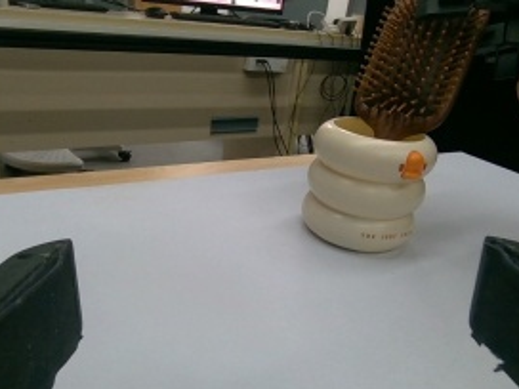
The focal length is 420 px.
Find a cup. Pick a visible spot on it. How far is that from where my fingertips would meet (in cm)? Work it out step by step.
Where the fingertips would meet: at (267, 256), depth ≈ 11.4 cm
Cup: at (365, 185), depth ≈ 33.3 cm
Forward = object depth - fingertip depth = 33.3 - 11.4 = 21.9 cm
Right of the fingertips ≈ 9.8 cm
Down from the fingertips ≈ -4.2 cm
Straight-line distance = √(forward² + right² + down²) = √(21.9² + 9.8² + (-4.2)²) = 24.4 cm
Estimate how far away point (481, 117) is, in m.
1.068
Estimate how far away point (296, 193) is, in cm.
47.0
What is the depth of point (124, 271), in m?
0.306
